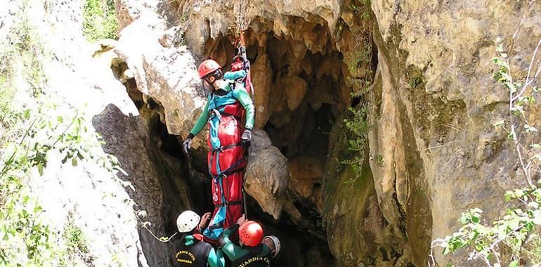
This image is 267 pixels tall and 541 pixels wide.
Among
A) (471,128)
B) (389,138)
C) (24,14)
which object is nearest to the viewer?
(471,128)

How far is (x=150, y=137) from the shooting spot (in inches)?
358

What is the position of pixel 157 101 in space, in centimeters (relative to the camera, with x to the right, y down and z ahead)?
(-149, -42, 816)

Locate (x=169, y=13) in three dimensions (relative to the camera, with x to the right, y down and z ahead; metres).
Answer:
(-1.40, -1.66, 8.59)

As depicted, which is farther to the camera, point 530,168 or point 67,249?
point 67,249

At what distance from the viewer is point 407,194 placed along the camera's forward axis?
6.07 m

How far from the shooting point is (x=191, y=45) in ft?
26.7

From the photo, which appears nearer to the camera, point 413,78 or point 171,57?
point 413,78

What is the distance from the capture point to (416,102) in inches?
211

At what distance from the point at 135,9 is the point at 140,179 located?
242 cm

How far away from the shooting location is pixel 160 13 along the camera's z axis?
8.58m

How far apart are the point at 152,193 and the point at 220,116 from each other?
67.7 inches

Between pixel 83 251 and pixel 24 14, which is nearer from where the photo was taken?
pixel 83 251

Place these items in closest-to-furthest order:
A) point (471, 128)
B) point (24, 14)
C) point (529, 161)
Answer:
point (529, 161), point (471, 128), point (24, 14)

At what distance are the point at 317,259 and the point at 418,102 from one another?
5564 millimetres

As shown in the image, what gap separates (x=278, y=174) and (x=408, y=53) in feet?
9.41

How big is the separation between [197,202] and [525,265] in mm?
6420

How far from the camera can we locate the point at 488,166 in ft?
14.9

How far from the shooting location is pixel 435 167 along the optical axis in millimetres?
5062

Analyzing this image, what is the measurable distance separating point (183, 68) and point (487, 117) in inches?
172

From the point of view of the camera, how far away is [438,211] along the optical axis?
16.5ft

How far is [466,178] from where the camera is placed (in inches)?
186

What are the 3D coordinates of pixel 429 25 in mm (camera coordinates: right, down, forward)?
(1301, -882, 5059)
